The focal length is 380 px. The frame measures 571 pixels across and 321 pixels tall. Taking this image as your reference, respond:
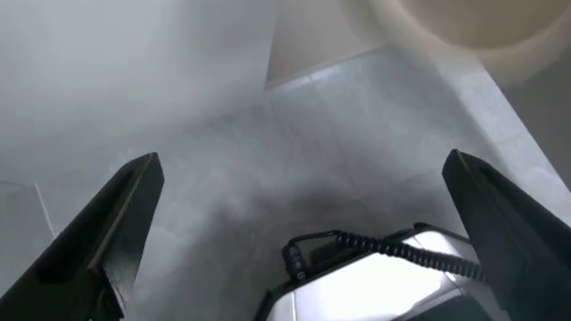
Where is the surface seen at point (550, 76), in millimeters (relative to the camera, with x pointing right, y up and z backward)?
(352, 111, -520)

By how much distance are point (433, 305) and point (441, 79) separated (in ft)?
1.470

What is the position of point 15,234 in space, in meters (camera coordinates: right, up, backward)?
(-0.402, -0.111, -0.550)

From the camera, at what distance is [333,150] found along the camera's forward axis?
725 millimetres

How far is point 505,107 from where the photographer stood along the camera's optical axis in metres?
0.783

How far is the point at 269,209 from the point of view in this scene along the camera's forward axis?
701 mm

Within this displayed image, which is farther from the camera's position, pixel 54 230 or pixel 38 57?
pixel 54 230

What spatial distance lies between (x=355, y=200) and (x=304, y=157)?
0.418ft

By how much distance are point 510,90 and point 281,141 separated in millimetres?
380

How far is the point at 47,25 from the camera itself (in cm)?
24.5

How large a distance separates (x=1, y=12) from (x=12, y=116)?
16.1cm

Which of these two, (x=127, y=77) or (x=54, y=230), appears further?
(x=54, y=230)

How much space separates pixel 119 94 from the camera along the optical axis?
0.389 metres

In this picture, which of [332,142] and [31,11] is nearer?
[31,11]

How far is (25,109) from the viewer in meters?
0.341

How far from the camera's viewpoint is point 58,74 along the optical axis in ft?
1.007

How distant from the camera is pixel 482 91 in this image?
2.550 feet
